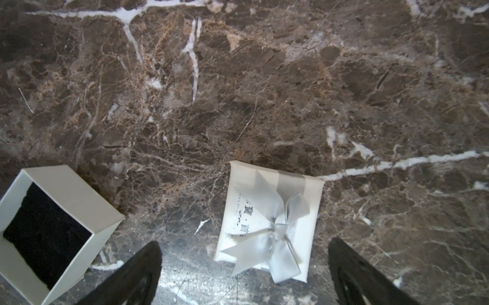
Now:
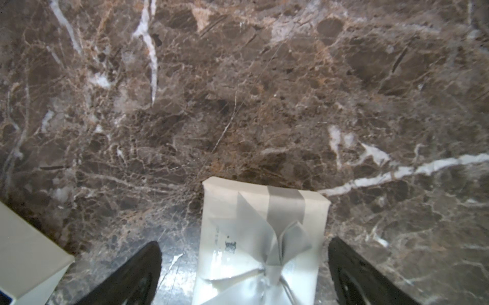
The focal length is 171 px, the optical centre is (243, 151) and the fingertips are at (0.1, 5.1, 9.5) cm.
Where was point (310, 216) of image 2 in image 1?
[309, 190]
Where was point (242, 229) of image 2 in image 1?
[258, 196]
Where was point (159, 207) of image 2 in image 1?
[192, 182]
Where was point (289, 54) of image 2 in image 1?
[298, 71]
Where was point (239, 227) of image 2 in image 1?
[256, 194]
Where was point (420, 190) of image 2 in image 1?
[398, 181]
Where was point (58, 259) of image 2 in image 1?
[114, 215]
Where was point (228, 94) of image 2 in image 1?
[250, 98]
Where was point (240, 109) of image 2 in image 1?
[259, 110]
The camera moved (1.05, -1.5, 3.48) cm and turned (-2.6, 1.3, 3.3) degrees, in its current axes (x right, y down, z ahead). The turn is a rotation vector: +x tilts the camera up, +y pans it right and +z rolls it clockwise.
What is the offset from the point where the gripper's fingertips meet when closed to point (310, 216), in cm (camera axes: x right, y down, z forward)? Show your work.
Same point in image 1: (309, 190)
Lens distortion: small
Corrected for the turn = (309, 190) rotated by (2.6, -1.3, -3.3) degrees = (306, 178)
Shift in y = 178 - 216 = -38 px
Pixels from centre = 178 - 151 = 27 px
Depth = (focal length * move down - pixels from centre * move ahead) / shift = (171 * (-1.5) - 27 * 3.48) / (-38) = (-256.5 - 93.96) / (-38) = -350.46 / (-38) = 9.2 cm
Right of the camera ~ 3.6 cm
Down from the camera ~ 3.3 cm
Offset = (right, down, depth) - fingertips = (3.6, 3.3, 9.2) - (0.1, 5.1, 9.5) = (3.5, -1.8, -0.3) cm
Would closing now pinch that exact spot? maybe
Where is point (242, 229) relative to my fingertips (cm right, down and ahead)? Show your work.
Same point in image 1: (258, 196)
Lens distortion: small
Corrected for the turn = (258, 196) rotated by (2.6, -1.3, -3.3) degrees = (256, 187)
Shift in y = 187 - 229 = -42 px
Pixels from centre = 187 - 151 = 36 px
Depth = (focal length * move down - pixels from centre * move ahead) / shift = (171 * (-1.5) - 36 * 3.48) / (-42) = (-256.5 - 125.28) / (-42) = -381.78 / (-42) = 9.1 cm
Right of the camera ~ -0.1 cm
Down from the camera ~ 3.9 cm
Offset = (right, down, depth) - fingertips = (-0.1, 3.9, 9.1) - (0.1, 5.1, 9.5) = (-0.2, -1.2, -0.4) cm
Would closing now pinch that exact spot? maybe
